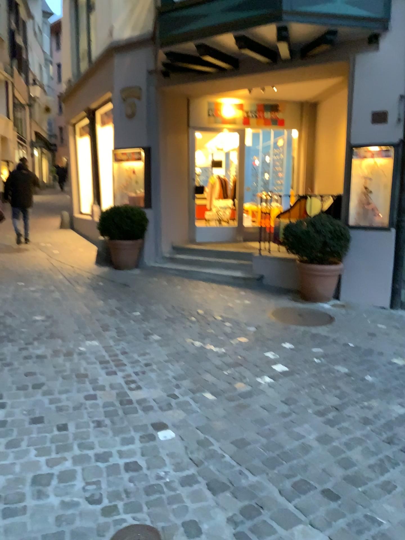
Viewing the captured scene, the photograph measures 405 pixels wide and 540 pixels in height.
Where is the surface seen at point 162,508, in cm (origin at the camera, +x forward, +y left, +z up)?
(186, 16, -102)

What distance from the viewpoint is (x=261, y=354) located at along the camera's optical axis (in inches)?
144

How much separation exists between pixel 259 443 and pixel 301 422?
1.21ft

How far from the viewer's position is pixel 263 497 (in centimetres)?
194

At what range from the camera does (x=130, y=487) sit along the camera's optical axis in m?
1.98

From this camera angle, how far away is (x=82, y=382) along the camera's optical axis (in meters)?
3.02

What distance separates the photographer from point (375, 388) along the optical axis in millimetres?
3094

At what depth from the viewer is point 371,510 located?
74.4 inches

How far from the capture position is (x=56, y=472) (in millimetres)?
2053

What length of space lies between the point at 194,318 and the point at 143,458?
2.36 metres

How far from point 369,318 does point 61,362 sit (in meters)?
3.18

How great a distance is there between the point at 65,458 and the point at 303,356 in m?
2.11

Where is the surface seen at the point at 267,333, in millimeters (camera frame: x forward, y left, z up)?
(4180, -622, -650)

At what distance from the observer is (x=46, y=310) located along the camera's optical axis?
4.62 m

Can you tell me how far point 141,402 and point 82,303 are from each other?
2.37m

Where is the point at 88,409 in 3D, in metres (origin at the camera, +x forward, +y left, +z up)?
(2.66, 0.67, -0.87)

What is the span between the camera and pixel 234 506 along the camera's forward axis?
6.19ft
